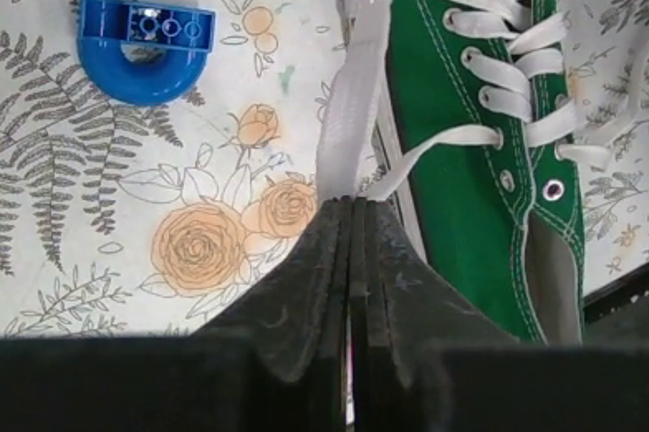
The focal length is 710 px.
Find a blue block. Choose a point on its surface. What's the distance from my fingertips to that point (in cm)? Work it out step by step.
Where the fingertips would meet: pixel (360, 216), depth: about 14.9 cm
Blue block: pixel (174, 28), depth: about 26.7 cm
Ahead = object depth - fingertip depth = 26.7 - 14.9 = 11.8 cm
Right of the fingertips: about -7.1 cm
Down from the fingertips: about -5.5 cm
Straight-line distance = sqrt(ahead^2 + right^2 + down^2) = sqrt(11.8^2 + (-7.1)^2 + (-5.5)^2) = 14.8 cm
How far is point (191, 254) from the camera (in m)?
0.302
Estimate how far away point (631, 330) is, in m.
0.407
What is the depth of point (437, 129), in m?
0.291
